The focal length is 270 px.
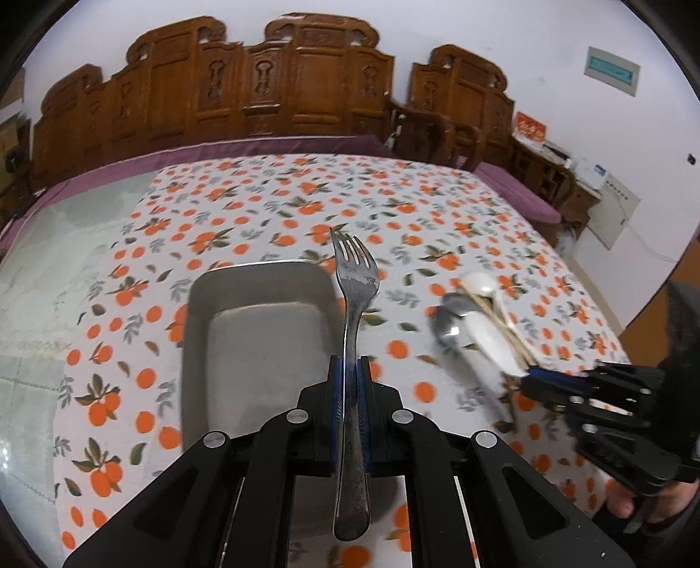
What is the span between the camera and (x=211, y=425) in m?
0.172

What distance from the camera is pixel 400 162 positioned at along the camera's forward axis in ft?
2.027

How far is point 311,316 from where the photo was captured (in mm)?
260

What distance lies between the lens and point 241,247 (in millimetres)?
316

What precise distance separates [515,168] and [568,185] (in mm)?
390

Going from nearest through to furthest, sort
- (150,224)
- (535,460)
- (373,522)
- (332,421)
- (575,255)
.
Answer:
1. (332,421)
2. (373,522)
3. (535,460)
4. (150,224)
5. (575,255)

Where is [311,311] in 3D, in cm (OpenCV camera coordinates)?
(-3.7, 1.4, 26.3)

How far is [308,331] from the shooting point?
0.812 feet

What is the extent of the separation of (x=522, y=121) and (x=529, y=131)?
0.089 metres

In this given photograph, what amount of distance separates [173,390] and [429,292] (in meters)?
0.289

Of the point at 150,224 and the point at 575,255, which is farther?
the point at 575,255

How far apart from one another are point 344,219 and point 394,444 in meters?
0.359

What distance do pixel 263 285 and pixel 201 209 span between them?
23.6cm

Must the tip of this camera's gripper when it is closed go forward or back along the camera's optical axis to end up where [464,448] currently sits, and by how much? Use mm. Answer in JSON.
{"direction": "back", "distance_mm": 65}

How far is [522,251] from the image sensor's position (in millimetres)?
428

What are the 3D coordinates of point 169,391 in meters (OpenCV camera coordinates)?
(-0.155, 0.081, 0.184)

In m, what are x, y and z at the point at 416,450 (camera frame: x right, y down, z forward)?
(0.018, 0.040, 0.060)

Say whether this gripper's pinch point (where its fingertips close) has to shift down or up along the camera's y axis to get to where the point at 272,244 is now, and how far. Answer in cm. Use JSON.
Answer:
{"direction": "up", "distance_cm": 10.2}

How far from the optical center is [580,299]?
36.8cm

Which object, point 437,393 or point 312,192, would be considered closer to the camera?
point 437,393

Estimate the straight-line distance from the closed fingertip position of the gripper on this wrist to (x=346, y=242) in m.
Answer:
0.079

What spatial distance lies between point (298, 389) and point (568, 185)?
1455mm

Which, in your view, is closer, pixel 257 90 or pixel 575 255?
pixel 257 90

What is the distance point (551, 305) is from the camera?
13.27 inches

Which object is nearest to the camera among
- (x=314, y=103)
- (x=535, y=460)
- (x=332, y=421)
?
(x=332, y=421)

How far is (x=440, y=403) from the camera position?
0.217 m

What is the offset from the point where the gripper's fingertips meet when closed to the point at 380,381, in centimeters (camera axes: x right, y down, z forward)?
(2.8, 3.9, 9.6)
